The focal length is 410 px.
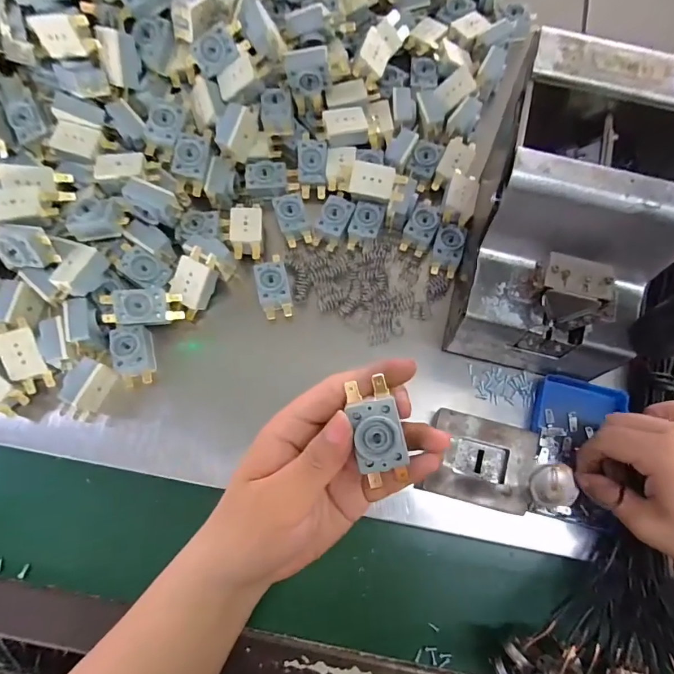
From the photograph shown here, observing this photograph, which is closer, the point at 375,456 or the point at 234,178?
the point at 375,456

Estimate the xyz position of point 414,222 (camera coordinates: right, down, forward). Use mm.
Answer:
(72, -98, 384)

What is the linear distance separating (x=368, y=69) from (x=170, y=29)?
17.3 cm

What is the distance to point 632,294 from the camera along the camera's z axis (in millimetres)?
279

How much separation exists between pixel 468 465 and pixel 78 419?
1.028 ft

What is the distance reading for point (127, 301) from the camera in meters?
0.355

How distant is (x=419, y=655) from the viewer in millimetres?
288

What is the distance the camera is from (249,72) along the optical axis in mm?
401

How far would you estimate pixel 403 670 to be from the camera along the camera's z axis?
0.283 m

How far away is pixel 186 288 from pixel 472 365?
0.821ft

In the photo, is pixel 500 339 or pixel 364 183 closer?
pixel 500 339

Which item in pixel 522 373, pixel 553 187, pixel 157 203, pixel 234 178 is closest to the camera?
pixel 553 187

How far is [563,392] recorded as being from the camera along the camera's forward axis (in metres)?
0.347

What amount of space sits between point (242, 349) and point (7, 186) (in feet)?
0.746

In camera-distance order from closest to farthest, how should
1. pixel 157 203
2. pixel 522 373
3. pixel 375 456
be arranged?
pixel 375 456, pixel 522 373, pixel 157 203

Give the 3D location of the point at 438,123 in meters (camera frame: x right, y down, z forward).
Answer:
(0.099, -0.199, 0.420)

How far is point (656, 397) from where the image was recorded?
30.9 centimetres

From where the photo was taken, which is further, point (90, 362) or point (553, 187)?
point (90, 362)

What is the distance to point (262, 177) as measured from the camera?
0.413m

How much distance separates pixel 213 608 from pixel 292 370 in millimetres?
194

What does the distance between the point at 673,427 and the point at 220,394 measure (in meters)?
0.340

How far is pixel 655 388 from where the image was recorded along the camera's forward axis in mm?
311

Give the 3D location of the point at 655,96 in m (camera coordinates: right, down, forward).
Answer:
(0.195, -0.144, 0.256)
